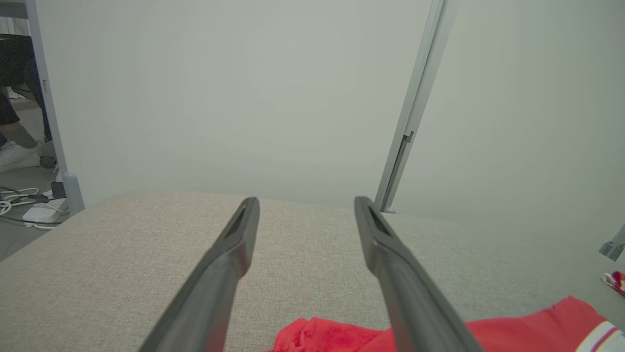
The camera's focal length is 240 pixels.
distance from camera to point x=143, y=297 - 9 inches.
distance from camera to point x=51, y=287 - 9 inches.
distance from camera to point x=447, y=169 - 31 inches.
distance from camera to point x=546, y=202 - 33 inches.
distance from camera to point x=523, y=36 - 25 inches.
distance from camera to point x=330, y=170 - 30 inches.
